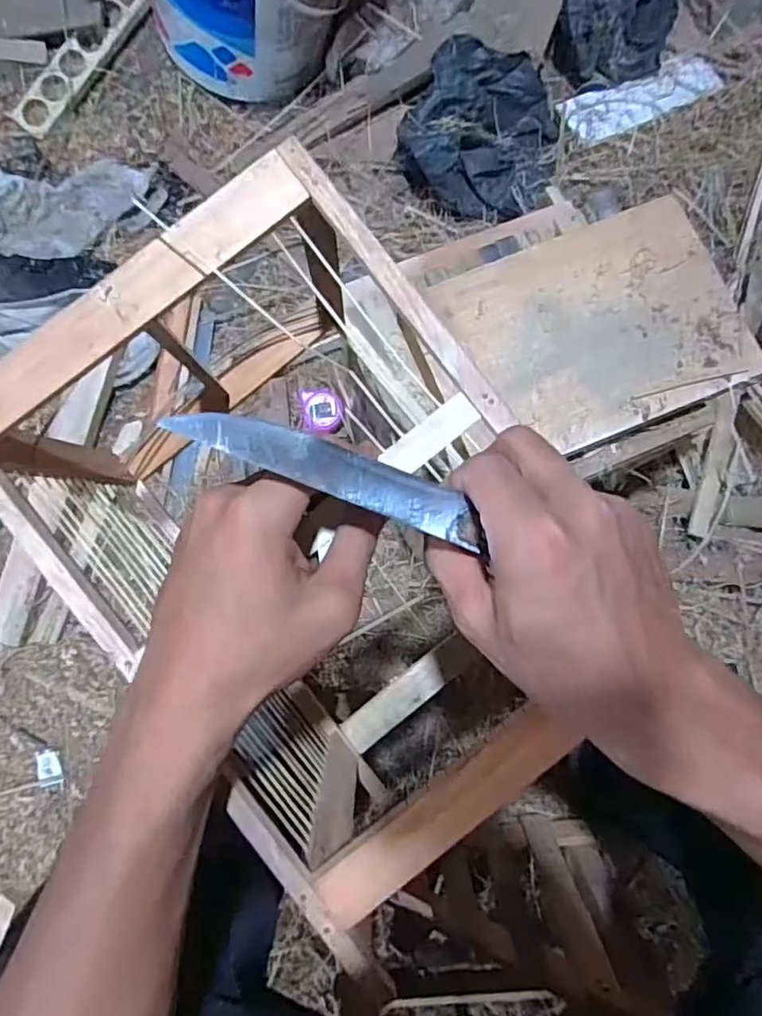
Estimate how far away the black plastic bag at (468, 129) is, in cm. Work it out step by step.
Edges: (474, 37), (474, 220)
Actual size ≈ 25.5 cm
Size in the image = 220 − 37 = 183 px
Focal length ≈ 610 px
Depth = focal length × actual size / size in the image = 610 × 25.5 / 183 = 85.0 cm
